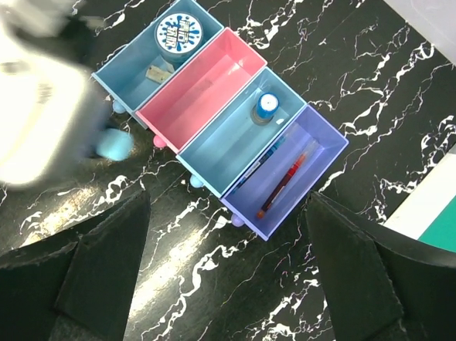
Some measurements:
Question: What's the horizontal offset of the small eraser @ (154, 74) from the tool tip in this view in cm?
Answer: 10.6 to the left

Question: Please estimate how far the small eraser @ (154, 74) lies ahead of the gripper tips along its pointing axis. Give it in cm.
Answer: 30.0

